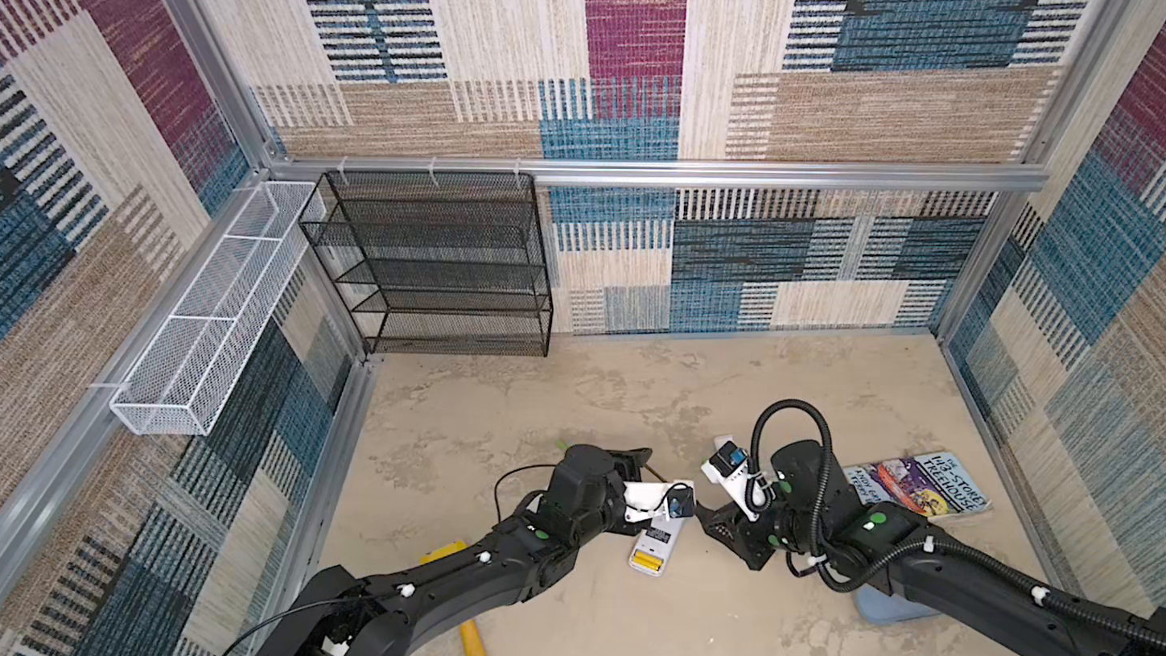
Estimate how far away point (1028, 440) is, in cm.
102.9
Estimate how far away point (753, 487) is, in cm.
72.5
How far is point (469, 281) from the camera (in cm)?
116.8
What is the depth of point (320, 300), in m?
1.131
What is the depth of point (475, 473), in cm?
104.2
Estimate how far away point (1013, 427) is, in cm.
106.9
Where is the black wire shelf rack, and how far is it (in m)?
(422, 263), 1.130 m
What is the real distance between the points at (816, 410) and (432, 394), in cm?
76.1
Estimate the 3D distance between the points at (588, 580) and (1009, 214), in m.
0.926
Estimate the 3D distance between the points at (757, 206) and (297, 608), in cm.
90.6
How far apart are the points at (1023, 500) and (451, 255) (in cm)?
109.1
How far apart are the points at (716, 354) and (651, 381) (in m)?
0.153
